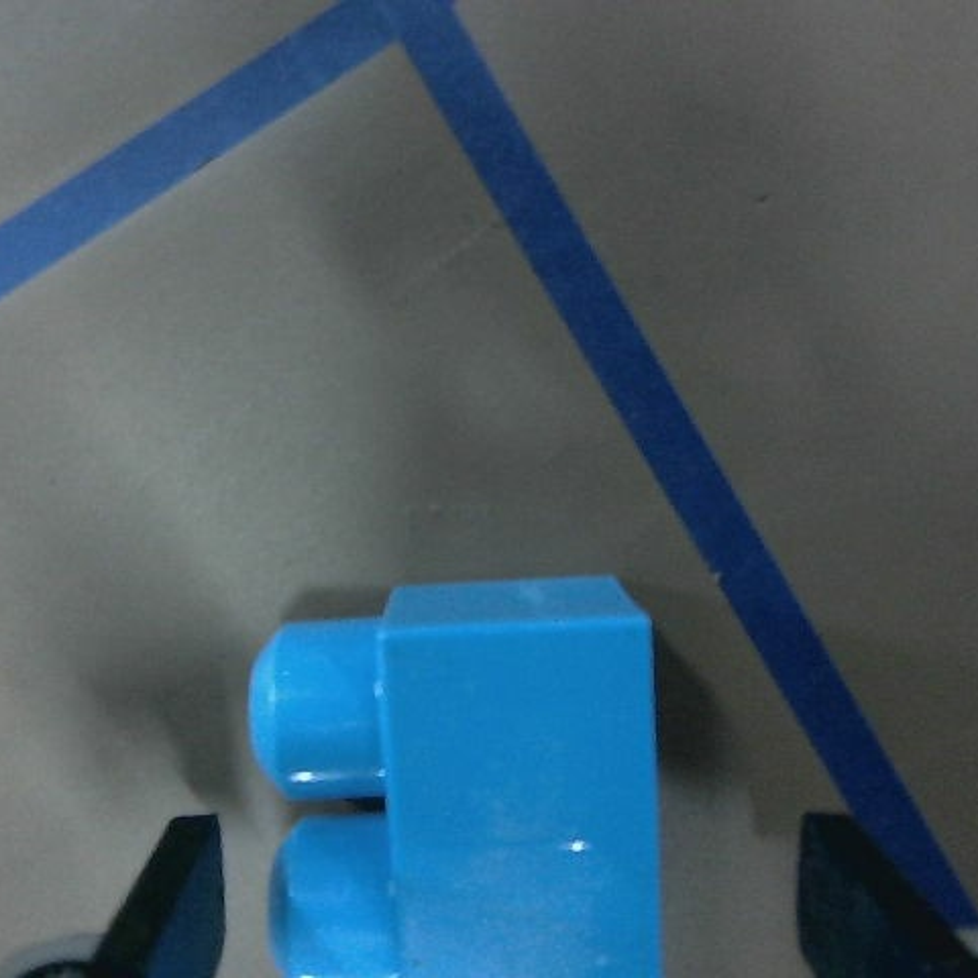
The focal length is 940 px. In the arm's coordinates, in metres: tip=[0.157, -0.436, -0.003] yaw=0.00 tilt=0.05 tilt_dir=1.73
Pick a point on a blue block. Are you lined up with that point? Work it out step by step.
Blue block: at (485, 708)
Where the gripper would land: (516, 831)
Gap right in the image ≈ -0.005 m
Gap up in the image ≈ 0.030 m
Image right, in the arm's axes = (cos(yaw), sin(yaw)) = (cos(0.00), sin(0.00)) = (1.000, 0.000)
Image up, in the arm's axes = (-sin(yaw), cos(yaw)) = (0.000, 1.000)
Move = gap right * image right + gap up * image up = -0.005 * (1.000, 0.000) + 0.030 * (0.000, 1.000) = (-0.005, 0.030) m
Target = tip + move = (0.157, -0.436) + (-0.005, 0.030) = (0.152, -0.406) m
Distance to move = sqrt((-0.005)^2 + 0.030^2) = 0.030 m
Lined up (within 0.02 m)? 0.030 >= 0.02, so no
